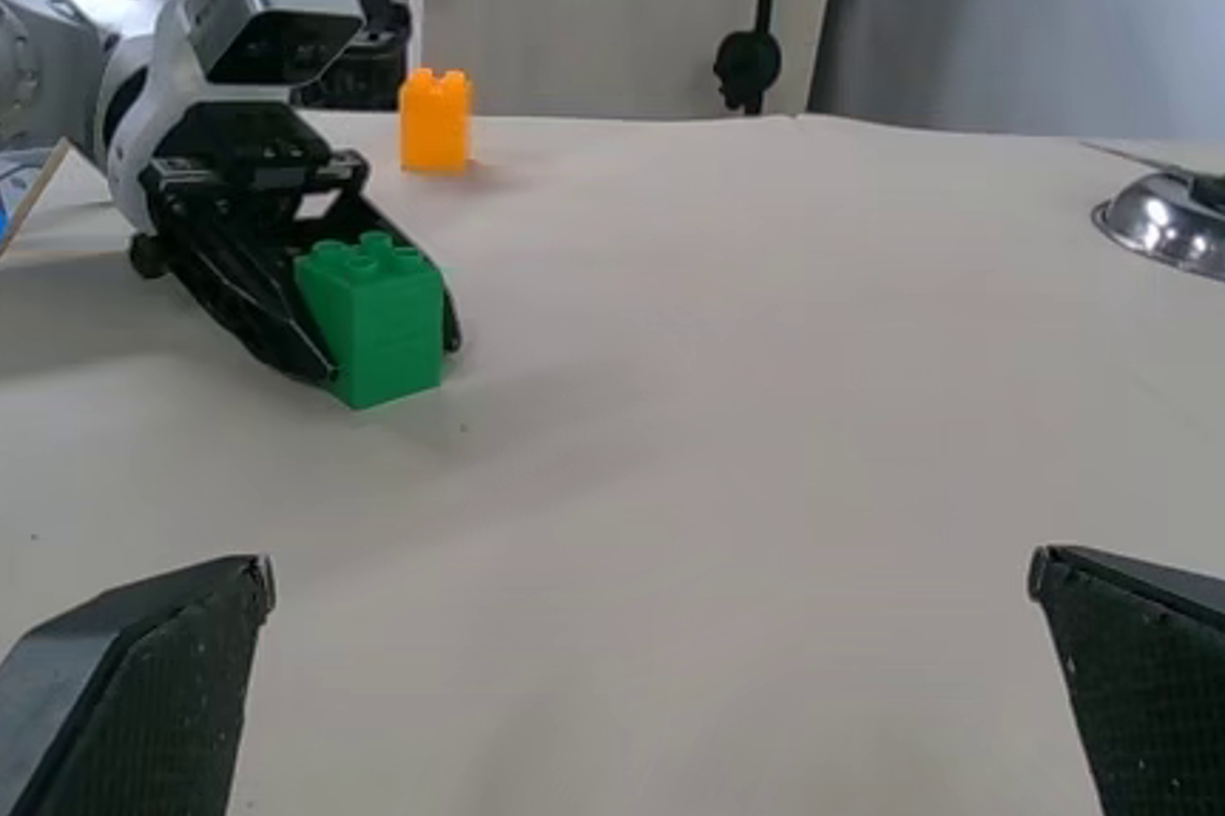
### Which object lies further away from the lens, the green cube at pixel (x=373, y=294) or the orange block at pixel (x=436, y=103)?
the orange block

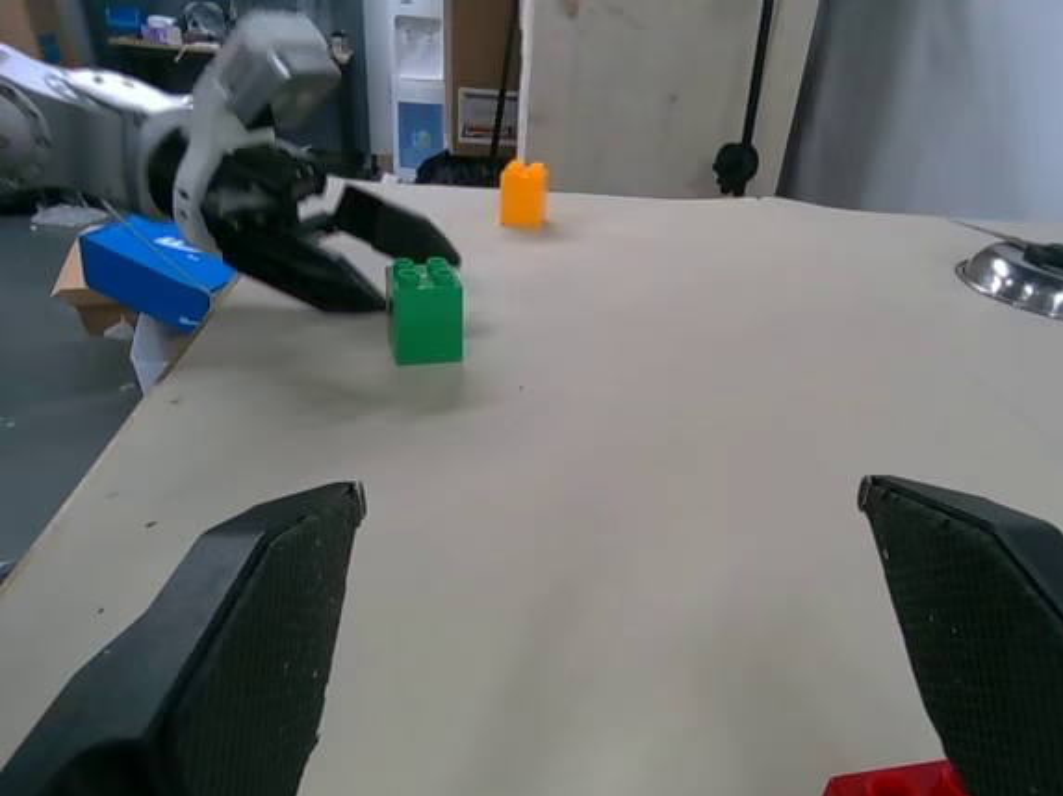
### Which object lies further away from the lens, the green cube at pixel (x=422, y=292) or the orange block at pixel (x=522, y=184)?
the orange block

